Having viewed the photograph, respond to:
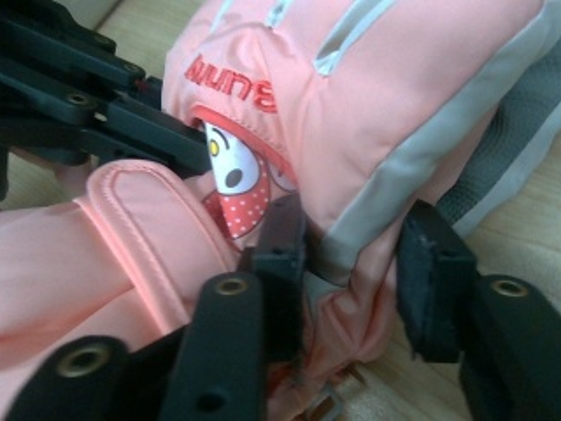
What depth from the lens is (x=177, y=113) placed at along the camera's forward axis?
4.26 inches

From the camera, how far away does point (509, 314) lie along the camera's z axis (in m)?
0.058

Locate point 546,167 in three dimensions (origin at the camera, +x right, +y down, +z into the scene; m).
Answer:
(0.089, -0.014, 0.121)

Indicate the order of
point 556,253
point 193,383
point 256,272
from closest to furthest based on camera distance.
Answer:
point 193,383, point 256,272, point 556,253

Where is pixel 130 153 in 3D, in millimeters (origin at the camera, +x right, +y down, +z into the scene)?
(-41, -16, 108)

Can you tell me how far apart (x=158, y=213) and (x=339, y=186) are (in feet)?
0.142

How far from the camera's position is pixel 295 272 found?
71mm

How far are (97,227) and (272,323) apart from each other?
49mm

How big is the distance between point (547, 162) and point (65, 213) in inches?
5.72

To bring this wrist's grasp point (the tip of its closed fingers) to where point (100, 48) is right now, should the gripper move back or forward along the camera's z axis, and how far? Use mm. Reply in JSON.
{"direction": "forward", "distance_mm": 40}

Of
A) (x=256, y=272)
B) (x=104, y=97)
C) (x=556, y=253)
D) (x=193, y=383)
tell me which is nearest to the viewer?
(x=193, y=383)

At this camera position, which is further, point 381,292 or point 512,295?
point 381,292

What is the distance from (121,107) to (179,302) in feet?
0.213

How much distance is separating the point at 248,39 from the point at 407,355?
0.103 meters

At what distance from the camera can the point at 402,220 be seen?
8.6 cm

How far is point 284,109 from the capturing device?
0.089m

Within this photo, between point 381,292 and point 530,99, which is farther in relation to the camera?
point 530,99

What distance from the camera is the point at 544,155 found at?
122 millimetres

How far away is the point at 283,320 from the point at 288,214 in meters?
0.025

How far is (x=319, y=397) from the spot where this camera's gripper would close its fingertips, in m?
0.055

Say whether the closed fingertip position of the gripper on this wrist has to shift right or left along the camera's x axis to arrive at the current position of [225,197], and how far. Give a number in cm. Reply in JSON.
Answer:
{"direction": "left", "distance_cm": 3.1}

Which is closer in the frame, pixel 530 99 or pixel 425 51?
pixel 425 51

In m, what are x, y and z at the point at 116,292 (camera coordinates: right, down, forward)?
(-0.036, 0.018, 0.086)

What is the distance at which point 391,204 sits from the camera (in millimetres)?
80

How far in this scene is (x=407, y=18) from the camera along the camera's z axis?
6.8 centimetres

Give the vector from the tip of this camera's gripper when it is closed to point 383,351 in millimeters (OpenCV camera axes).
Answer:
(15, 38, 7)

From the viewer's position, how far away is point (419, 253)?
0.247 ft
